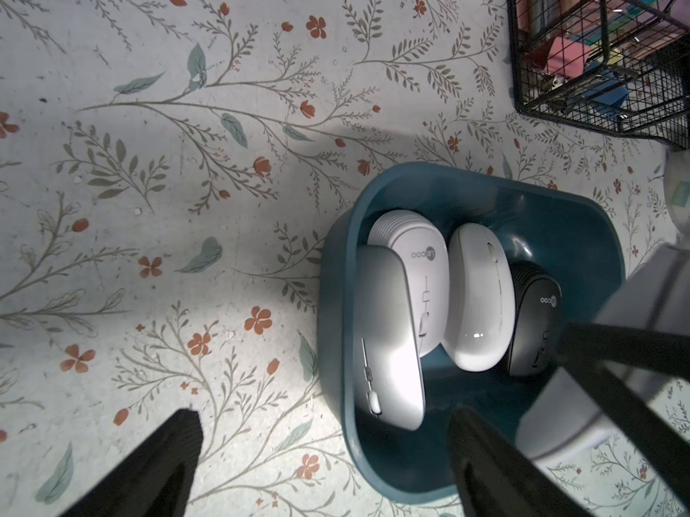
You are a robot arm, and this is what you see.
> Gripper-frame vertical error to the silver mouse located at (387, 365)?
0.039 m down
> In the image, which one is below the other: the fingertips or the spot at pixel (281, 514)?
the spot at pixel (281, 514)
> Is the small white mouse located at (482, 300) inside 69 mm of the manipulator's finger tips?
no
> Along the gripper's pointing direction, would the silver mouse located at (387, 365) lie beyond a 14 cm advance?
no
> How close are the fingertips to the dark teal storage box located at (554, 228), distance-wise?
approximately 0.261 m
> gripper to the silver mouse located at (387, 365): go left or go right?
right
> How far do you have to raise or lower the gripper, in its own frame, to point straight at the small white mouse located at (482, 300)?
0.033 m down
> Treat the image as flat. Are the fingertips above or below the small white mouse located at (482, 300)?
below
